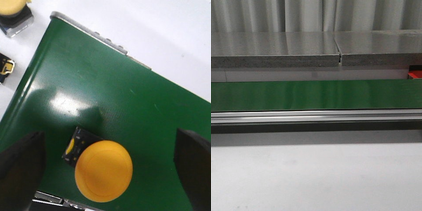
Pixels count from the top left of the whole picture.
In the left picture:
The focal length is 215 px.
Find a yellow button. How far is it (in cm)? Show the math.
Location: (103, 170)
Opposite edges: (78, 158), (129, 184)
Apparent size = sqrt((129 - 78)^2 + (184 - 158)^2) = 57 px
Real size: about 4.0 cm
Depth = focal length * real size / apparent size = 215 * 4.0 / 57 = 15.1 cm
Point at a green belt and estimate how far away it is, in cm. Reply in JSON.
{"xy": [145, 101], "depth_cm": 22.6}
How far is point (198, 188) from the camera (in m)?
0.088
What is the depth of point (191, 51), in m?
0.323
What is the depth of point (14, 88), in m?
0.250
